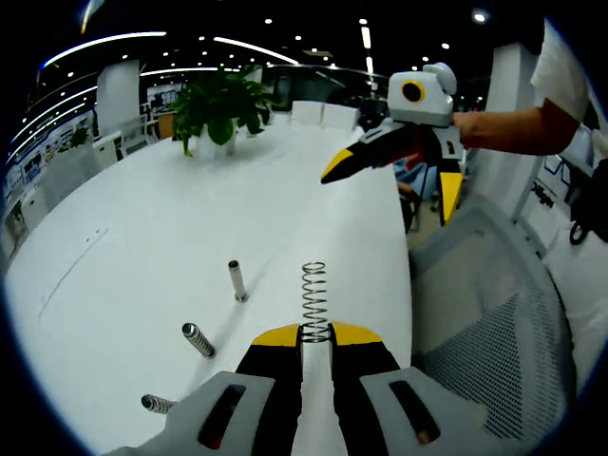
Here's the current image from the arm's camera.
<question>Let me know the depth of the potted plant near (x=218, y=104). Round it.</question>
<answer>about 0.42 meters</answer>
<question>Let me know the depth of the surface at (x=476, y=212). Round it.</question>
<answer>about 0.22 meters</answer>
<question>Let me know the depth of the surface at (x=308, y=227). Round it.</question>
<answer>about 0.35 meters</answer>
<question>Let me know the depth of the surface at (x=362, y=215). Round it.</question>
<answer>about 0.40 meters</answer>
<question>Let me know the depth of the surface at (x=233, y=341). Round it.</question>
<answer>about 0.18 meters</answer>
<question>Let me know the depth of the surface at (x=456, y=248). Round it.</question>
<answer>about 0.24 meters</answer>
